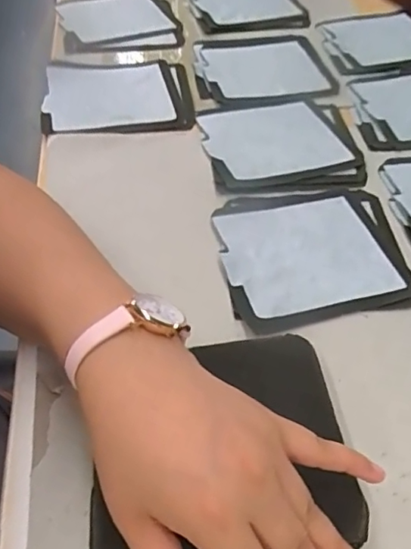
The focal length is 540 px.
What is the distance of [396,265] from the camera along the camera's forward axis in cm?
40.6

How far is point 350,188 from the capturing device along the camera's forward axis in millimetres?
472

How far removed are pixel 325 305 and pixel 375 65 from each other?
0.362 meters

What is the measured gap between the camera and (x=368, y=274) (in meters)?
0.397

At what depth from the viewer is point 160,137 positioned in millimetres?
520

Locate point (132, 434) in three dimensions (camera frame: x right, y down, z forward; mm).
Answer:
(-32, 69, 229)

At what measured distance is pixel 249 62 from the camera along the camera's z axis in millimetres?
620

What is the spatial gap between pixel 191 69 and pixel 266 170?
202 mm

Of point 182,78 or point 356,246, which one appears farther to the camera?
point 182,78

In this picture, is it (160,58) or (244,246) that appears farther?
(160,58)

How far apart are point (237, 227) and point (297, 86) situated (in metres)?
0.234

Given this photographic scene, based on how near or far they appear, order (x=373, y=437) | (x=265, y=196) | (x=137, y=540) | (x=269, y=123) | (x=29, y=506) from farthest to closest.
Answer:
(x=269, y=123) > (x=265, y=196) > (x=373, y=437) > (x=29, y=506) > (x=137, y=540)

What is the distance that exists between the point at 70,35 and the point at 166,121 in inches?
8.43

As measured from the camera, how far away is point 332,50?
0.659 m

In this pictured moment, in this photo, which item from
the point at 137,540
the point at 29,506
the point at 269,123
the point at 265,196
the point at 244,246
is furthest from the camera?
the point at 269,123

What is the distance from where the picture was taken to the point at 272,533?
0.734 ft

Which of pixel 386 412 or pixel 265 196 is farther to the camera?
pixel 265 196

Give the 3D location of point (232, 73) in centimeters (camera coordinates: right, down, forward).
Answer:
(3.0, -21.3, 61.0)

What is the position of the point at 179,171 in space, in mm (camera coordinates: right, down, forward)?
(-22, -88, 483)

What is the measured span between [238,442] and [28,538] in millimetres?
129

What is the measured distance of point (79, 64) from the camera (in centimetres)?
62.3

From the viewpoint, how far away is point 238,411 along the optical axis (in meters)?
0.246

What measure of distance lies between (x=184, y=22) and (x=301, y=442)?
590 mm
